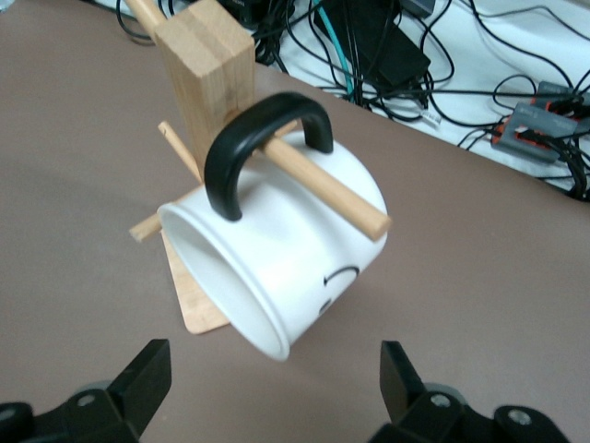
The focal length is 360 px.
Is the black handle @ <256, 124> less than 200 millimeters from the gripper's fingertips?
yes
